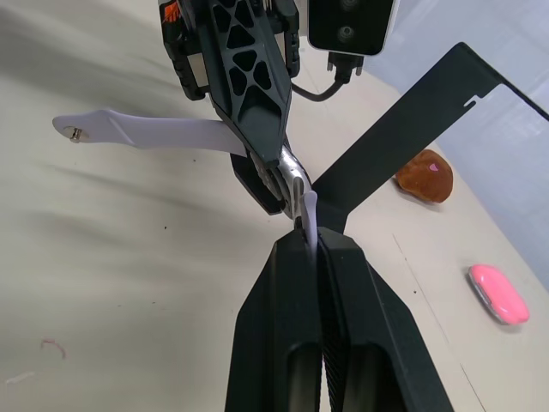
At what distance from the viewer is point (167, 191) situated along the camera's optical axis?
0.726 ft

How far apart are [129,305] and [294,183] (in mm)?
112

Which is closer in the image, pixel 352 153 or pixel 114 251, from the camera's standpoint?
pixel 114 251

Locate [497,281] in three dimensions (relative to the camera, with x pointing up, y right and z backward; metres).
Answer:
(-0.095, 0.269, -0.405)

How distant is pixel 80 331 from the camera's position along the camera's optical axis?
0.143 metres

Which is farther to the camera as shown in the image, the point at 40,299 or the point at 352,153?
the point at 352,153

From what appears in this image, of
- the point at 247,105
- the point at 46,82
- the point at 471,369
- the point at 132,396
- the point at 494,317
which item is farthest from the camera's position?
the point at 494,317

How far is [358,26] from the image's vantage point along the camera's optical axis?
0.534ft

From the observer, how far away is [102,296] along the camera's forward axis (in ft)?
0.518

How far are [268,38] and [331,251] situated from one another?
3.27 inches

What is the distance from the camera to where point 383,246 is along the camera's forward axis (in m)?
0.341

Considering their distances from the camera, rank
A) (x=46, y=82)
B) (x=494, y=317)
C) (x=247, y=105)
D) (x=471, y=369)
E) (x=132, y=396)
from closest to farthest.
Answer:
(x=247, y=105) < (x=132, y=396) < (x=46, y=82) < (x=471, y=369) < (x=494, y=317)

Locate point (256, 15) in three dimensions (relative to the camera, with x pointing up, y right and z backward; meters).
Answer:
(0.067, -0.006, -0.120)

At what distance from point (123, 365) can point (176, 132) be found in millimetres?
104

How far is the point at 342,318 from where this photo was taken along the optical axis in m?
0.063

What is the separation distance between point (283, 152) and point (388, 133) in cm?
15.6

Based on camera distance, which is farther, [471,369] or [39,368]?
[471,369]

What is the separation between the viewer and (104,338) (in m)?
0.147

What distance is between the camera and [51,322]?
5.50 inches

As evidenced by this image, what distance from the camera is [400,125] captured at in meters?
0.232

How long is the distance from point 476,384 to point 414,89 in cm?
25.1

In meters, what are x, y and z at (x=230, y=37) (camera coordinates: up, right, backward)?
(0.058, -0.016, -0.117)

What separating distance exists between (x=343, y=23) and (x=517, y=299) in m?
0.406
